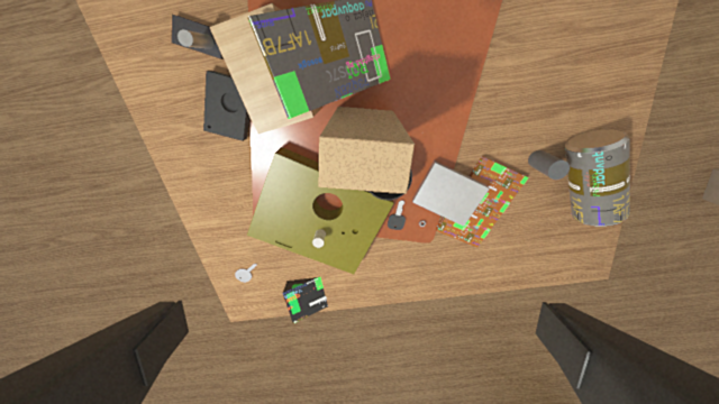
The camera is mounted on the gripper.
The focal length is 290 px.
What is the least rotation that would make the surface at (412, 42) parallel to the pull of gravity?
90 deg.
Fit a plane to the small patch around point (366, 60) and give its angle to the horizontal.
42 deg.
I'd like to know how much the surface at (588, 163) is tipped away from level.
48 deg.
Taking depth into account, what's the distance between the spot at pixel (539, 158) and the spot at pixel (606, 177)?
8 centimetres.
